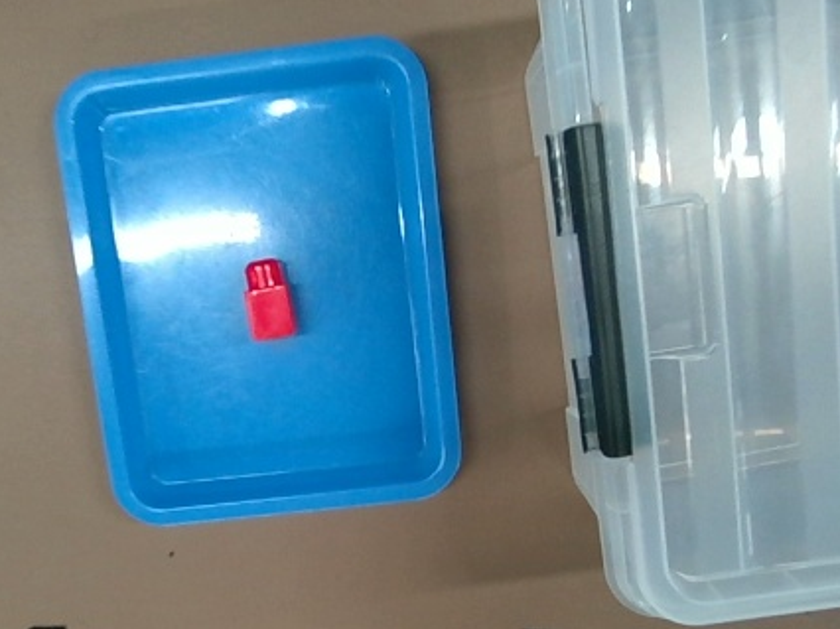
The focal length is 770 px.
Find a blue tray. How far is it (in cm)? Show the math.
Position in the image: (223, 162)
Endpoints: (234, 56), (291, 510)
Span in pixels = √((291 − 234)² + (510 − 56)²) = 458 px
Physical span ≈ 32.9 cm
Depth = focal length × physical span / span in pixels = 770 × 32.9 / 458 = 55.3 cm
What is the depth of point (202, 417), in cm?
59.6
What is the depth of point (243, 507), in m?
0.58
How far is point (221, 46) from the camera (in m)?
0.56
